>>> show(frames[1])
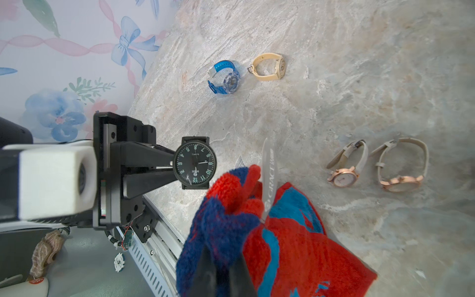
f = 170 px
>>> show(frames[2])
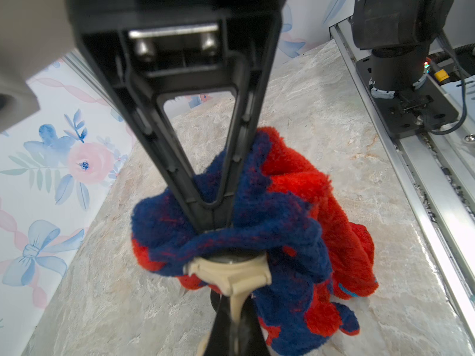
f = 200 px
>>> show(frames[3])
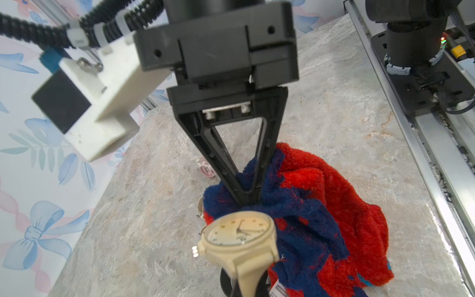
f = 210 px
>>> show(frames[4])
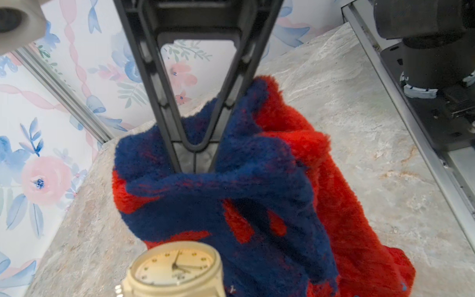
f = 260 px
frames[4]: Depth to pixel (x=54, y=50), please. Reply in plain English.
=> The depth of pixel (x=54, y=50) is 64.2 cm.
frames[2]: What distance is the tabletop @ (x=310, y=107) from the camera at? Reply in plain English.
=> The camera's distance to the tabletop @ (x=310, y=107) comes out to 38.2 cm.
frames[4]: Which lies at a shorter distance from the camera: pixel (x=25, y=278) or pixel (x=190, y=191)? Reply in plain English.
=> Looking at pixel (x=25, y=278) and pixel (x=190, y=191), the camera sits closer to pixel (x=190, y=191).
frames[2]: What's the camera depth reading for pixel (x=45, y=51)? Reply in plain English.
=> The depth of pixel (x=45, y=51) is 8.5 cm.
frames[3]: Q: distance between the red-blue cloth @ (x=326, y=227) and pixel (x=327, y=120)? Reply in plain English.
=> From the red-blue cloth @ (x=326, y=227) to pixel (x=327, y=120) it is 22.4 cm.
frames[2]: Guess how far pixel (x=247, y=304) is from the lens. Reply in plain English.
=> Along the camera's viewing axis, pixel (x=247, y=304) is 7.8 cm out.
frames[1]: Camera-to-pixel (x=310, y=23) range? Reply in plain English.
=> In camera coordinates, pixel (x=310, y=23) has a depth of 32.4 cm.
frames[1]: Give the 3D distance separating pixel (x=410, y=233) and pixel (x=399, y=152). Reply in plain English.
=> The distance separating pixel (x=410, y=233) and pixel (x=399, y=152) is roughly 9.2 cm.
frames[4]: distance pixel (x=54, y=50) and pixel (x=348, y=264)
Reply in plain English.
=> The straight-line distance between pixel (x=54, y=50) and pixel (x=348, y=264) is 78.6 cm.
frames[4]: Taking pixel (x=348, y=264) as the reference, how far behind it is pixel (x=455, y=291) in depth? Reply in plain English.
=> The distance from the camera to pixel (x=455, y=291) exceeds that to pixel (x=348, y=264) by 4.5 cm.
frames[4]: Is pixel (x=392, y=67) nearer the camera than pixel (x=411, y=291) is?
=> no
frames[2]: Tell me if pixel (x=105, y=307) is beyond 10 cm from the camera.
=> yes
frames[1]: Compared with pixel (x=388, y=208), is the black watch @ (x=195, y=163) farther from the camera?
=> no
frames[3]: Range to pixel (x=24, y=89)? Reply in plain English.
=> Pixel (x=24, y=89) is at a depth of 54.6 cm.
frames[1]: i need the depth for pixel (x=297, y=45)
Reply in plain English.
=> The range from the camera to pixel (x=297, y=45) is 32.8 cm.
